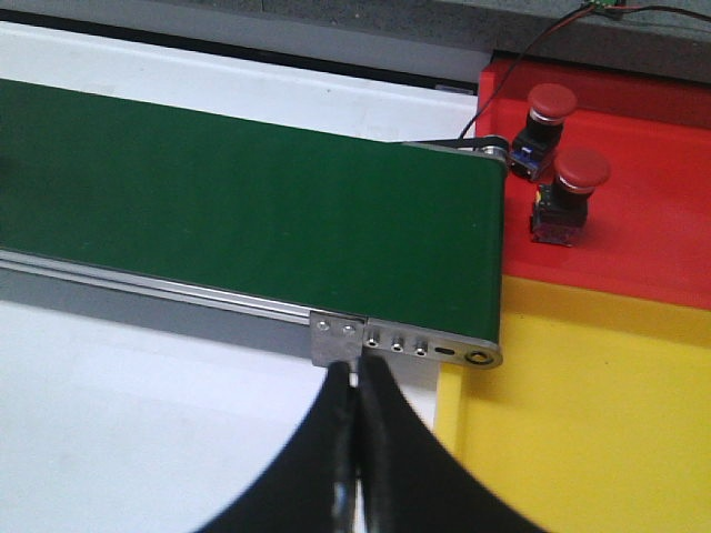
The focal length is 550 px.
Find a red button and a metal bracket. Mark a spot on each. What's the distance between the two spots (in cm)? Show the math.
Red button: pixel (551, 100), depth ≈ 43.0 cm
Metal bracket: pixel (341, 338), depth ≈ 33.6 cm
Difference across the image ≈ 23.6 cm
Depth difference = 43.0 - 33.6 = 9.4 cm
Distance = √(difference across the image² + depth difference²) = √(23.6² + 9.4²) = 25.4 cm
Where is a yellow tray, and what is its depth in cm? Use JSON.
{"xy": [586, 432], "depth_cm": 35.2}
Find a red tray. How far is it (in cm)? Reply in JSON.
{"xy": [642, 247], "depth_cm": 44.4}
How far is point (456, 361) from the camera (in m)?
0.326
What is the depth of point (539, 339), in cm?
39.1
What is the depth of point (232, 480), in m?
0.330
